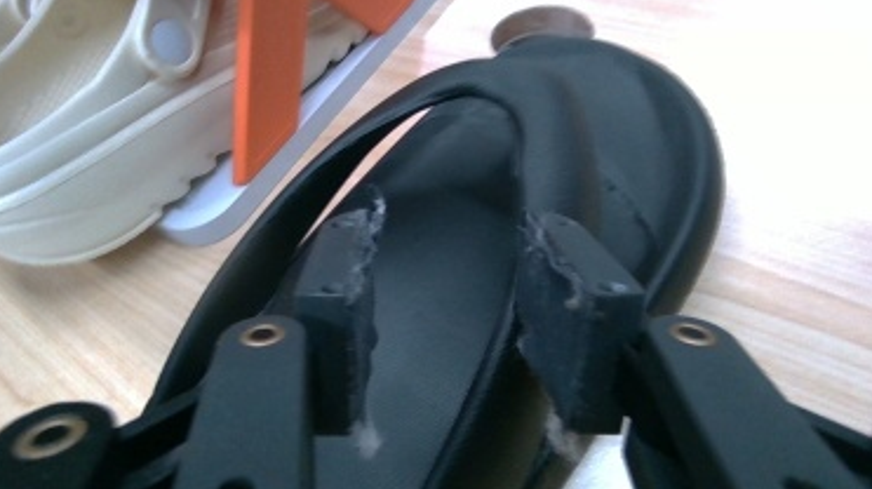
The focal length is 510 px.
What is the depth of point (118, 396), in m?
0.182
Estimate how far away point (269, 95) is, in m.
0.207
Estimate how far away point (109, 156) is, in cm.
18.3
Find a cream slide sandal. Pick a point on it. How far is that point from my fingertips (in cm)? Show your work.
Where the fingertips would meet: at (445, 255), depth ≈ 11.2 cm
Cream slide sandal: at (59, 149), depth ≈ 17.4 cm
Ahead = object depth − fingertip depth = 17.4 − 11.2 = 6.2 cm
Right of the fingertips ≈ -12.7 cm
Down from the fingertips ≈ -3.3 cm
Total distance = √(ahead² + right² + down²) = √(6.2² + (-12.7)² + (-3.3)²) = 14.5 cm
